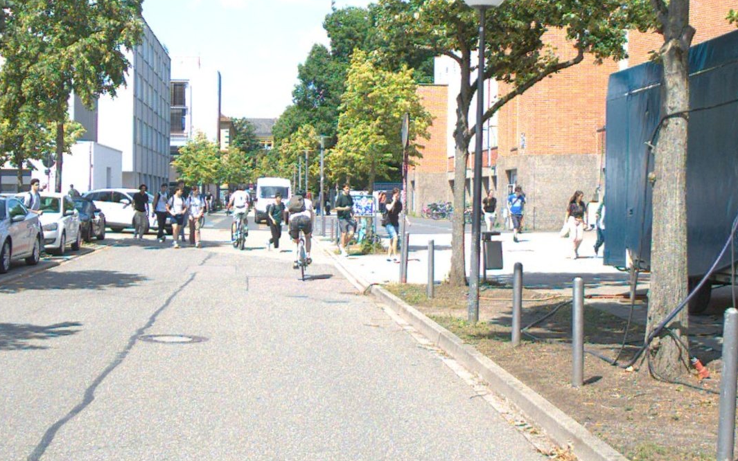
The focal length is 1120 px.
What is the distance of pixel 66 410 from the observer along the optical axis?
796cm

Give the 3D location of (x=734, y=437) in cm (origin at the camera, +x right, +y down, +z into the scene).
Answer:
(190, 103, 600)

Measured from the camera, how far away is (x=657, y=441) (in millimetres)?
6693

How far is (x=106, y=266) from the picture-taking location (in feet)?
78.5

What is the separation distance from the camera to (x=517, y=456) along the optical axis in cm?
704

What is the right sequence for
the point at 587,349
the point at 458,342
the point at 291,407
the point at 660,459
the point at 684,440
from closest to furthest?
the point at 660,459
the point at 684,440
the point at 291,407
the point at 587,349
the point at 458,342

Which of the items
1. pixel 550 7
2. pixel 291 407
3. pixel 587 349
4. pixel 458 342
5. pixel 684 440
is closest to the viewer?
pixel 684 440

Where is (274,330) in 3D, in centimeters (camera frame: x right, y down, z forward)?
(-110, 112, 1311)

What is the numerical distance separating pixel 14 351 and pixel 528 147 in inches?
1495

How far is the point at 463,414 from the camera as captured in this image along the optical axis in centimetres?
819

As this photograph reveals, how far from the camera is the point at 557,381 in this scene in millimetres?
8802

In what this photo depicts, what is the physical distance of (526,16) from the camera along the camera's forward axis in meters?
16.3

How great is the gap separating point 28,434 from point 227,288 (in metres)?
12.3

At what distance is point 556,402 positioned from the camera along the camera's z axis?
809cm

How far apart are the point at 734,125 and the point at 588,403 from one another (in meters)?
5.03

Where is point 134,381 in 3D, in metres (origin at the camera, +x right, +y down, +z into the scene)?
(-1.95, 1.20, 9.20)

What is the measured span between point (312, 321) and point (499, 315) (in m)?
2.33

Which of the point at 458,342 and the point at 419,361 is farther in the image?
the point at 458,342

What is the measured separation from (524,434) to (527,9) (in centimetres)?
978

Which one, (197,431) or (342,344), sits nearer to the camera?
(197,431)

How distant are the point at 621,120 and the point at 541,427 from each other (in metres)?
8.47

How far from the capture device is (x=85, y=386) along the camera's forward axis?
9.00 metres

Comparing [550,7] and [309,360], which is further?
[550,7]
